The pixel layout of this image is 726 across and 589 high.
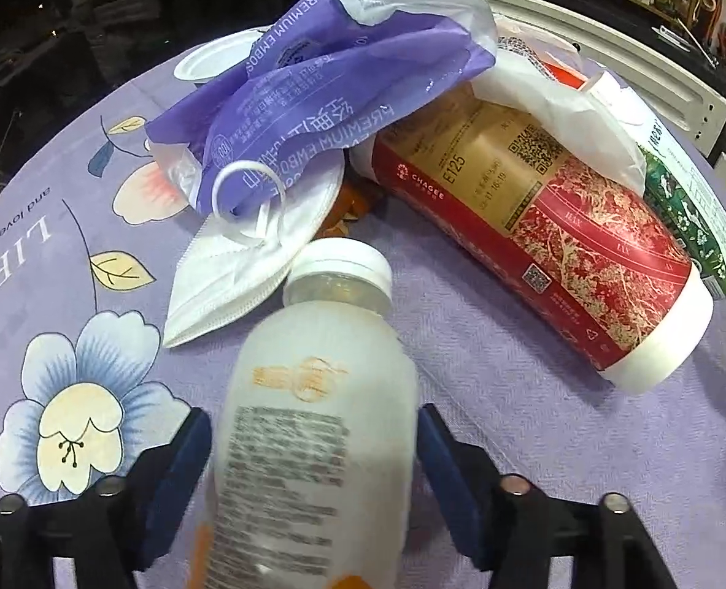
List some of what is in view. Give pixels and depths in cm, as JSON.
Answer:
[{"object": "white face mask", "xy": [245, 265], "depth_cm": 15.0}, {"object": "purple plastic bag", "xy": [313, 87], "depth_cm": 10.9}, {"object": "small white tub", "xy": [215, 60], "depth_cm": 23.4}]

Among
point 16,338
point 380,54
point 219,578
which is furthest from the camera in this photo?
point 16,338

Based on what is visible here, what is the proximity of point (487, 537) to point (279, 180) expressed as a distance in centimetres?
13.1

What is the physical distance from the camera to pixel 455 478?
8.2 centimetres

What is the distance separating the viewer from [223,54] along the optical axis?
0.237 m

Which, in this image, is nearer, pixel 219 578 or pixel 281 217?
pixel 219 578

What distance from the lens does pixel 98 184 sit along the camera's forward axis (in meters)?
0.236

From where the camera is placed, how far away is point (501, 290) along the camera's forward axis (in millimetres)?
172

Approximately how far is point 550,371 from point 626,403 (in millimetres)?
45

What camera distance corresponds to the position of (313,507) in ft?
0.239

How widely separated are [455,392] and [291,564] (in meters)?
0.100

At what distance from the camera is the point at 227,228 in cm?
15.4

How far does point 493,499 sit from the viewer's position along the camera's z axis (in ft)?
0.241

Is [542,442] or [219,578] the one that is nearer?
[219,578]

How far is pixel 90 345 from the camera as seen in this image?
0.162 meters

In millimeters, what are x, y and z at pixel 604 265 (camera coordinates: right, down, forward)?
(85, -11, 112)

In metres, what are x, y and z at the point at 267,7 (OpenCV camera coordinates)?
(-0.324, -1.131, 1.119)

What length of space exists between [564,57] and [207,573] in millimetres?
296
